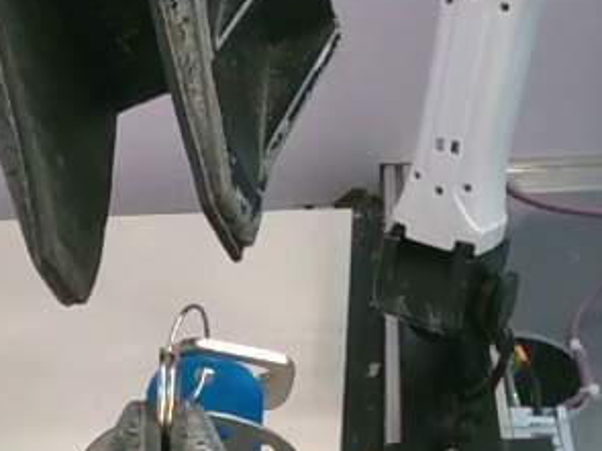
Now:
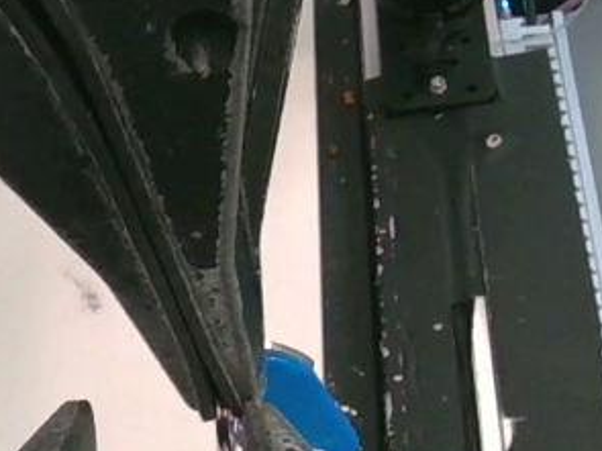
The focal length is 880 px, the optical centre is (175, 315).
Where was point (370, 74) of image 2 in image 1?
[390, 439]
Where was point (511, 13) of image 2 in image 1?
[520, 403]
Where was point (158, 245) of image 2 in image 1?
moved
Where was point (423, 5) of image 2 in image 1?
[441, 386]
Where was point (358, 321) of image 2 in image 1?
out of view
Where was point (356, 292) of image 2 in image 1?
out of view
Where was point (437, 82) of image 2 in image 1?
out of view
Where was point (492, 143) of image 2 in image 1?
out of view
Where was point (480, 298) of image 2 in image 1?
out of view
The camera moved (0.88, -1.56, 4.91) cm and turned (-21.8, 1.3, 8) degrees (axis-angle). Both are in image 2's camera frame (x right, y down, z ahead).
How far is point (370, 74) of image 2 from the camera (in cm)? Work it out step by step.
In image 1: (390, 439)
Lens distortion: small
With the camera's turn undone = (390, 439) rotated by (21.8, -1.3, -8) degrees = (366, 70)
Parallax in x = 366 - 370 = -4 px, too small to triangulate
Depth by eye ≈ 59.5 cm
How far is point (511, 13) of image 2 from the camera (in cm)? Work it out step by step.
In image 1: (520, 403)
Lens distortion: small
With the camera's turn undone = (520, 403) rotated by (21.8, -1.3, -8) degrees = (497, 12)
Parallax in x = 497 - 511 = -14 px
Pixels from centre = 497 - 175 = 322 px
Depth = (focal length · move right - pixels from centre · move ahead) / parallax = (880 · 0.88 - 322 · 4.91) / (-14) = (774.4 - 1581.02) / (-14) = -806.62 / (-14) = 57.6 cm
